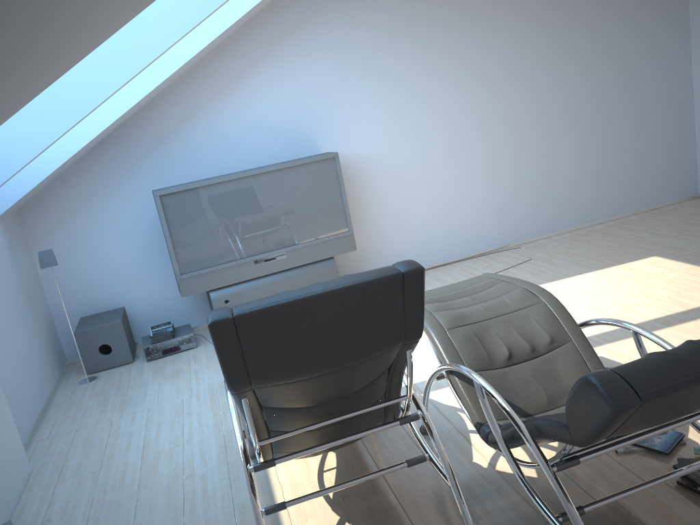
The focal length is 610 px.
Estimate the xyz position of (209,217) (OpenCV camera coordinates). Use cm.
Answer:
(-123, -39, 533)

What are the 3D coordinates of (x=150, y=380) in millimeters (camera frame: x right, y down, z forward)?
(-1630, 961, 4943)

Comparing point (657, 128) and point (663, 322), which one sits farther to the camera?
point (657, 128)

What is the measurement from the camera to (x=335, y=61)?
5867 mm

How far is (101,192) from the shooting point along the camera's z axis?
218 inches

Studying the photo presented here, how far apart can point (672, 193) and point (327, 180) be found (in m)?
4.33

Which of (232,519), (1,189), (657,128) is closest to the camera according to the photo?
(232,519)

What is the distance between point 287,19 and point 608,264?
3740mm

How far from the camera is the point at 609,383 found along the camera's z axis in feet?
5.43

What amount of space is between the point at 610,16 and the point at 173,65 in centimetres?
468

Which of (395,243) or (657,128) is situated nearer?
(395,243)

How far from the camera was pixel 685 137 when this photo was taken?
23.3 ft

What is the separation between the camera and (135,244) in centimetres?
569

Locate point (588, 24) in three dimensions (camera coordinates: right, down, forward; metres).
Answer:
(2.56, -2.55, 6.50)

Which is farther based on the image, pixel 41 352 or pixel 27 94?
pixel 41 352

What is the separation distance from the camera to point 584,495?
104 inches

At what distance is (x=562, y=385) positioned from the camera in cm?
281

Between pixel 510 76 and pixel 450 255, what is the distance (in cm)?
198

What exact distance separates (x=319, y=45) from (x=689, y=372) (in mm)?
4922

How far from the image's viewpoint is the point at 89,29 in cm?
198

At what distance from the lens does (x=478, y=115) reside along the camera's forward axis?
6.36m

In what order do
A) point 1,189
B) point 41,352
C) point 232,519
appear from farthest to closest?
point 41,352 > point 1,189 > point 232,519

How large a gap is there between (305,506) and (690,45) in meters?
6.75
